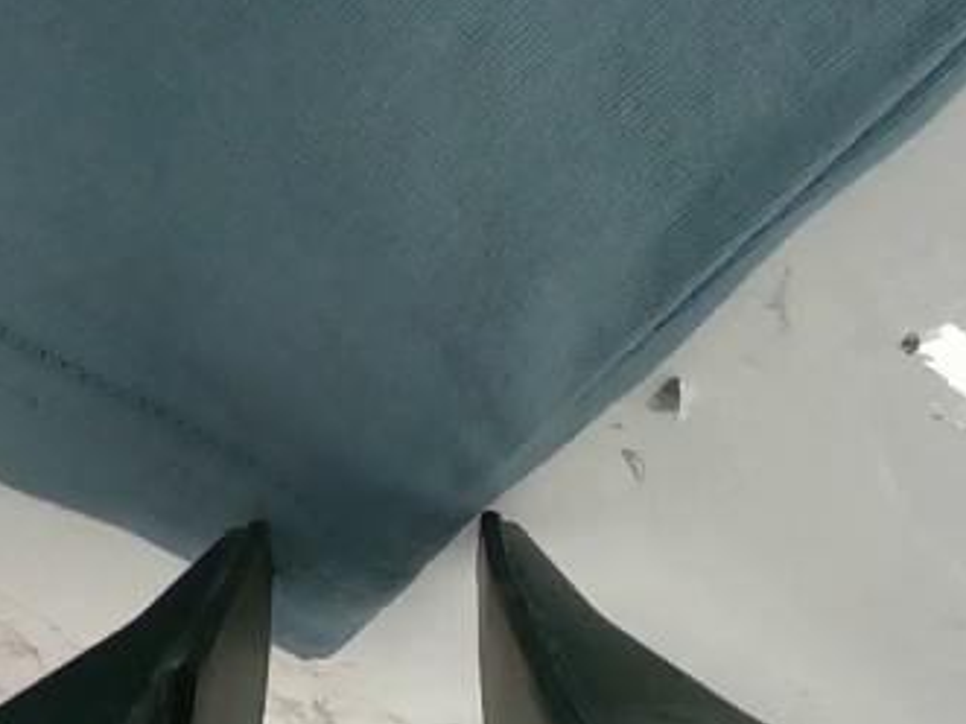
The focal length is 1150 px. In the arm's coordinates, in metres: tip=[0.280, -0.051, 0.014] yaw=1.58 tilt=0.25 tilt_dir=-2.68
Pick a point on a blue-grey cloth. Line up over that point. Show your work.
Blue-grey cloth: pixel (199, 118)
Where the gripper would land: (372, 523)
Error right in the picture ≈ -0.016 m
Error up in the picture ≈ 0.057 m
Picture right, in the arm's axes = (cos(yaw), sin(yaw)) = (cos(1.58), sin(1.58)) = (-0.009, 1.000)
Picture up, in the arm's axes = (-sin(yaw), cos(yaw)) = (-1.000, -0.009)
Move = error right × picture right + error up × picture up = -0.016 × (-0.009, 1.000) + 0.057 × (-1.000, -0.009) = (-0.057, -0.017) m
Goal = tip + move = (0.280, -0.051) + (-0.057, -0.017) = (0.223, -0.068) m
Length of the move = √((-0.057)² + (-0.017)²) = 0.059 m
Already lined up (within 0.02 m)? 0.059 ≥ 0.02, so no
